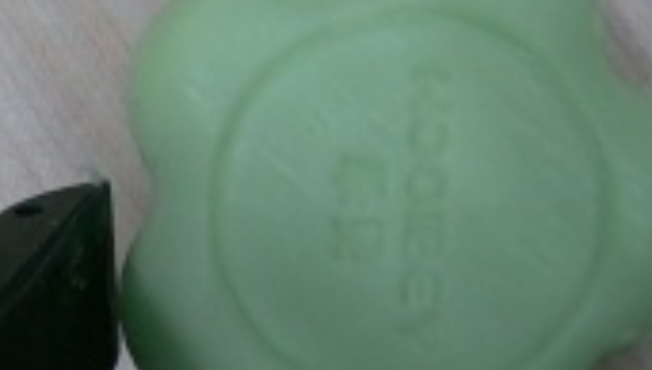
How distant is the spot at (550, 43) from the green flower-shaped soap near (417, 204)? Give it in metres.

0.021

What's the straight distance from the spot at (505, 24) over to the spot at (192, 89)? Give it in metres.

0.031

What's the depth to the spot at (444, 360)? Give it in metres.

0.081

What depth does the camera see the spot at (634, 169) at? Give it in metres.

0.081

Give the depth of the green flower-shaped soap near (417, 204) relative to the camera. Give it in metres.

0.080

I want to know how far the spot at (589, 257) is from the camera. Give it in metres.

0.080

